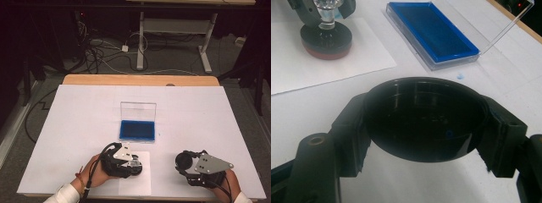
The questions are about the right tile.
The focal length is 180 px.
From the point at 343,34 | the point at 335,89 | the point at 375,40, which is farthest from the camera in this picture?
the point at 375,40

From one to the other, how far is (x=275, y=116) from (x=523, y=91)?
11.91 inches

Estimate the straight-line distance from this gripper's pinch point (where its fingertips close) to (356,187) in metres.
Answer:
0.075

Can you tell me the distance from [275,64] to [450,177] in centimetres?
19.5

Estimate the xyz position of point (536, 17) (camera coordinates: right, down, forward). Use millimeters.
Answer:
(1104, -716, 1557)

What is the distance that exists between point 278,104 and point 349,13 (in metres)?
0.112

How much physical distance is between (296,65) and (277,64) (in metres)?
0.016

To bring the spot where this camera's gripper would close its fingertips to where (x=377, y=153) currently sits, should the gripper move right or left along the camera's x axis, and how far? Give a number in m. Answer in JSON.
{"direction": "left", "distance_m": 0.032}

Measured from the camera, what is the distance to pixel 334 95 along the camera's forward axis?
6.87 inches

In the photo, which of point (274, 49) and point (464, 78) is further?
point (464, 78)

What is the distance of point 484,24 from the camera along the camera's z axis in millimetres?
365

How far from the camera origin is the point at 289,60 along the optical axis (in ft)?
0.605

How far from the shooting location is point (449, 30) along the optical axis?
0.279 meters

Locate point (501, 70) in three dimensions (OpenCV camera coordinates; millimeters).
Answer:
(146, -47, 282)

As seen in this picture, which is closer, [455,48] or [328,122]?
[328,122]

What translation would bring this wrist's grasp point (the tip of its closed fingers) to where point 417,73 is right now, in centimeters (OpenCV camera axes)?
(0.6, -4.1, 11.3)

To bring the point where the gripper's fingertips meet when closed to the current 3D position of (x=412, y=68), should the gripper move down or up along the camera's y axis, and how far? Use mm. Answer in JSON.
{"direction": "up", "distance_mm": 47}

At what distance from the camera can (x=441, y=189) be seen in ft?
0.491

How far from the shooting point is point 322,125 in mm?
154

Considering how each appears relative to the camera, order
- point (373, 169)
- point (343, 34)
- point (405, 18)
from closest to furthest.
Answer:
1. point (373, 169)
2. point (343, 34)
3. point (405, 18)

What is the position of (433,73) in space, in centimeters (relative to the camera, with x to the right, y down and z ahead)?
(3.4, -3.6, 23.3)

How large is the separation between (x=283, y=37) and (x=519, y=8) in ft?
0.956

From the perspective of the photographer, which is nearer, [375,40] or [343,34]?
[343,34]

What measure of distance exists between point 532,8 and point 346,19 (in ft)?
6.229

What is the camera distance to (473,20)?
0.360 meters

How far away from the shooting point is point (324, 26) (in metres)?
0.189

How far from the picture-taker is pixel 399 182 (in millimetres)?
144
